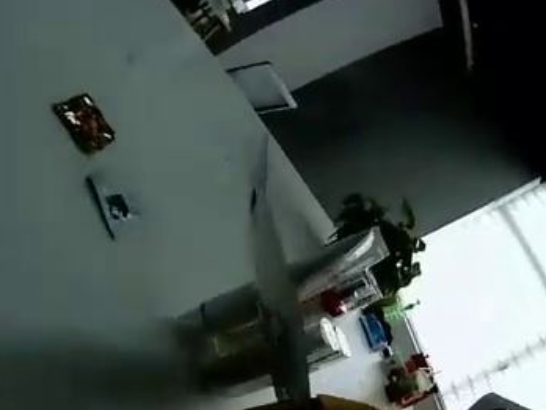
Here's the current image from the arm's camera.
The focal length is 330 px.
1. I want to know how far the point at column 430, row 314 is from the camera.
216.3 centimetres.
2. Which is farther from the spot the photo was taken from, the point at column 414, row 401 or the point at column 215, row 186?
The point at column 414, row 401.
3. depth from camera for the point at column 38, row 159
20.6 centimetres.
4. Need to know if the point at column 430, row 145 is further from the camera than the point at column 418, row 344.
Yep.
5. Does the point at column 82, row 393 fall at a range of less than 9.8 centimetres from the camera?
Nope.
